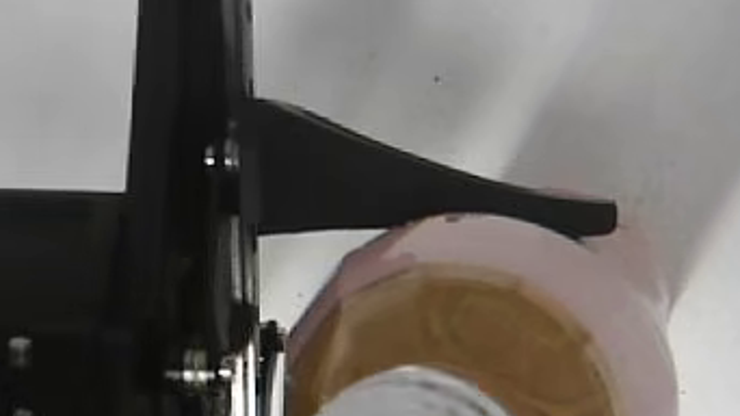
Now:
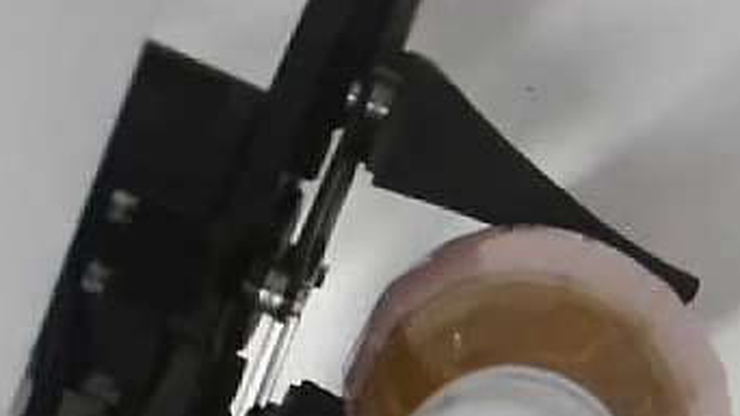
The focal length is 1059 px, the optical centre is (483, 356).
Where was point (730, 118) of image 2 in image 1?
[638, 28]
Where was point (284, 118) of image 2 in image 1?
[150, 206]
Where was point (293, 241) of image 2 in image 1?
[207, 316]
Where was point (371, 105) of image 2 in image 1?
[227, 161]
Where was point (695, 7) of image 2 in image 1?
out of view
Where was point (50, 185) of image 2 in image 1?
out of view
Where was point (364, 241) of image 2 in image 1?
hidden
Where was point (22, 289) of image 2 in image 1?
out of view
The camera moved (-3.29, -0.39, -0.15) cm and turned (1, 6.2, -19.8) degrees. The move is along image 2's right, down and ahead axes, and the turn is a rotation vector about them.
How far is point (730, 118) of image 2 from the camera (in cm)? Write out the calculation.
In image 1: (638, 28)
Lens distortion: small
With the camera's turn undone = (638, 28) rotated by (-1, -6.2, 19.8) degrees = (620, 104)
Disparity in x = 620 - 730 = -110 px
Pixels from centre = 620 - 483 = 137 px
Depth = (focal length × move right - pixels from centre × move ahead) / disparity = (1059 × (-3.29) - 137 × (-0.15)) / (-110) = (-3484.11 - (-20.55)) / (-110) = -3463.56 / (-110) = 31.5 cm
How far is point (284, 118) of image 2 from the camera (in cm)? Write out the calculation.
In image 1: (150, 206)
Lens distortion: small
With the camera's turn undone = (150, 206) rotated by (-1, -6.2, 19.8) degrees = (94, 92)
Disparity in x = 94 - 284 = -190 px
Pixels from centre = 94 - 483 = -389 px
Depth = (focal length × move right - pixels from centre × move ahead) / disparity = (1059 × (-3.29) - (-389) × (-0.15)) / (-190) = (-3484.11 - 58.35) / (-190) = -3542.46 / (-190) = 18.6 cm
